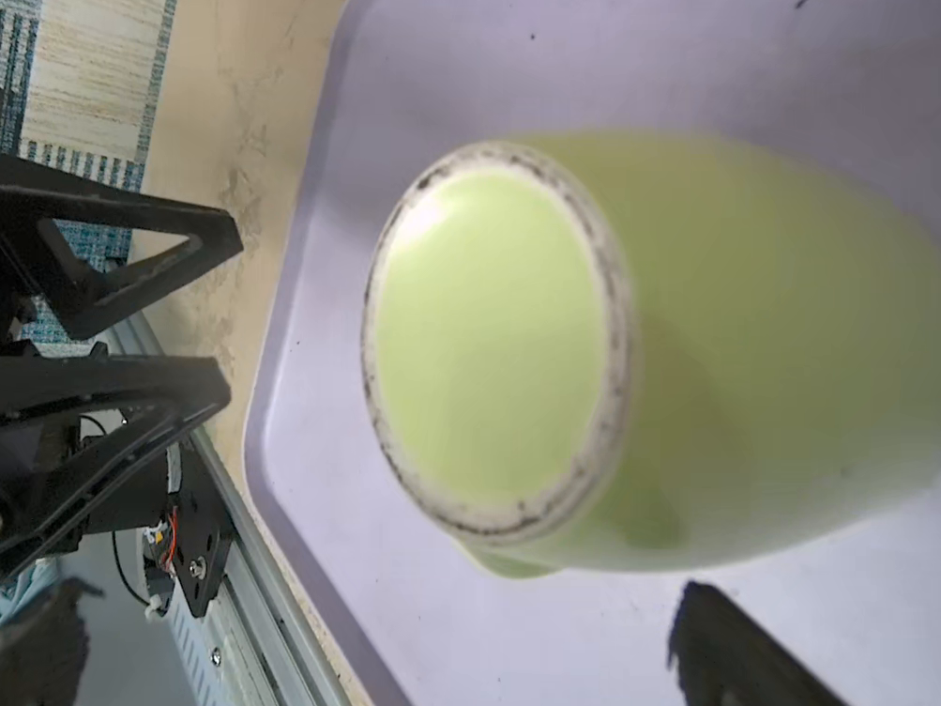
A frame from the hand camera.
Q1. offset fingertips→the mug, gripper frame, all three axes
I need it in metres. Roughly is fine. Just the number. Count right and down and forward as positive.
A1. +0.04, -0.04, +0.01

